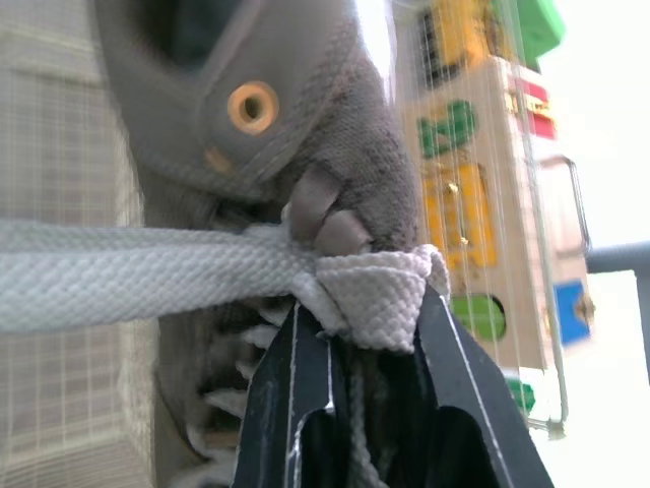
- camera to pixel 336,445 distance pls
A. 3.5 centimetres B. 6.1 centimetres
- B
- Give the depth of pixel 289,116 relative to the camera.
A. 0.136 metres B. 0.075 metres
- B
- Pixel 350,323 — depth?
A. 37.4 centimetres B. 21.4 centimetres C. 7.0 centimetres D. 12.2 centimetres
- C
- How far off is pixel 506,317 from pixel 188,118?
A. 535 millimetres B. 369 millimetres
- B
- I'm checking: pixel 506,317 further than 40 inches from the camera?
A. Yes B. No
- B
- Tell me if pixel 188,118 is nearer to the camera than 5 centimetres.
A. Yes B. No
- B
